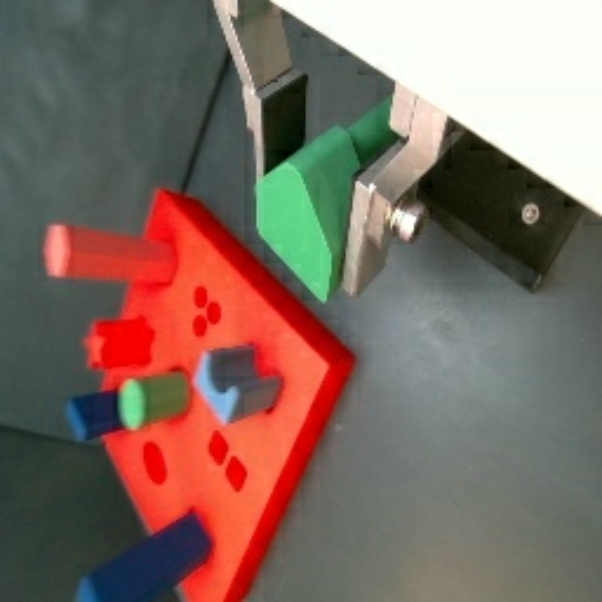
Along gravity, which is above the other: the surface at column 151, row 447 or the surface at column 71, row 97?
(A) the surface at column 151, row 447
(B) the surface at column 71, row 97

B

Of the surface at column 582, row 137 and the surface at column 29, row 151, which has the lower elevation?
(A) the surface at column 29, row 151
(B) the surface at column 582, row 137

A

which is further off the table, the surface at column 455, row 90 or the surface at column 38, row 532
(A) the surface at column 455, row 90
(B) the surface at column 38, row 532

A

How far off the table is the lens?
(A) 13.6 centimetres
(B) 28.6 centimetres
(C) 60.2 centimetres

B

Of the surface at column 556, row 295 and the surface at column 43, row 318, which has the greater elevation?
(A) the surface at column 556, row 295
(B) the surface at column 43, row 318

B

